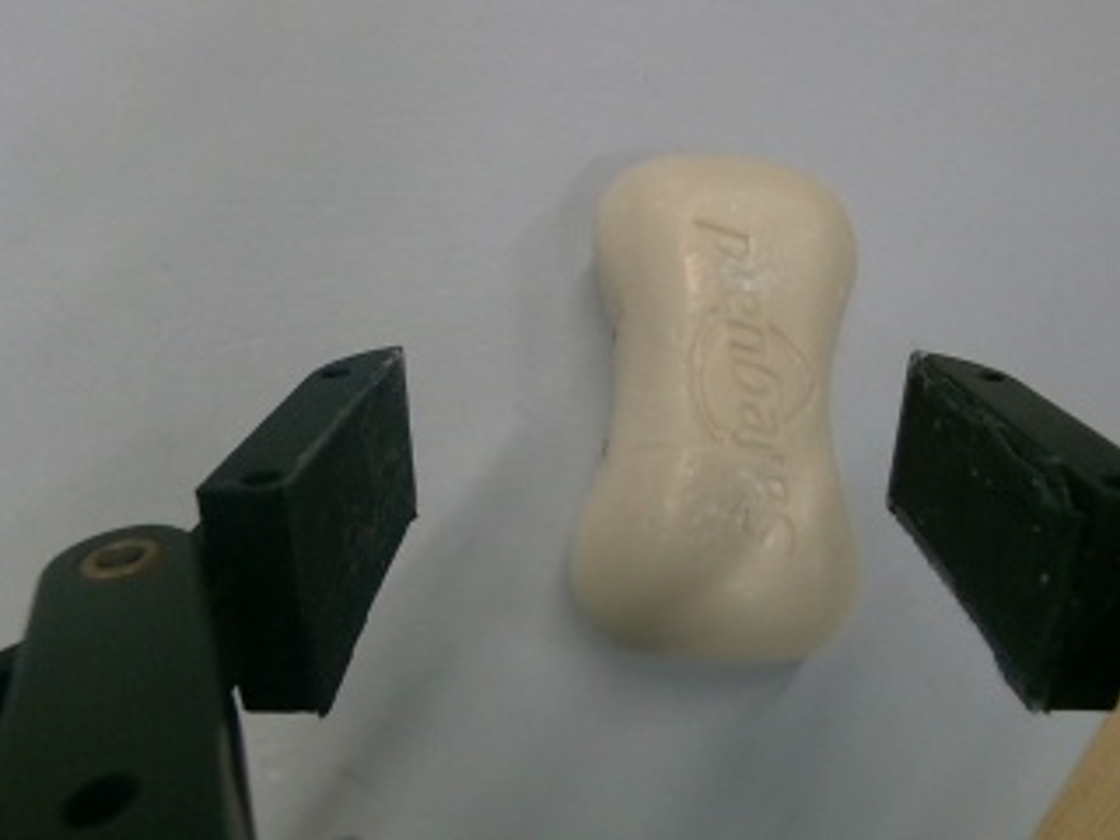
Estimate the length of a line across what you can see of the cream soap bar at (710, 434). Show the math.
Actual size: about 9.0 cm
Opposite edges: (710, 159), (710, 656)
Apparent size = 656 - 159 = 497 px
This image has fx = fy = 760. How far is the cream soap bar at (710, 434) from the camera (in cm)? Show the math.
Distance = focal length * actual size / apparent size = 760 * 9.0 / 497 = 13.8 cm
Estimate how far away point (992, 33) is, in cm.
19.2
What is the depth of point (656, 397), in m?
0.132
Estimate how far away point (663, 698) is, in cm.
14.7
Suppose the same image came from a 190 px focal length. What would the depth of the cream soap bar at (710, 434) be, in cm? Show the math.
Distance = focal length * actual size / apparent size = 190 * 9.0 / 497 = 3.4 cm
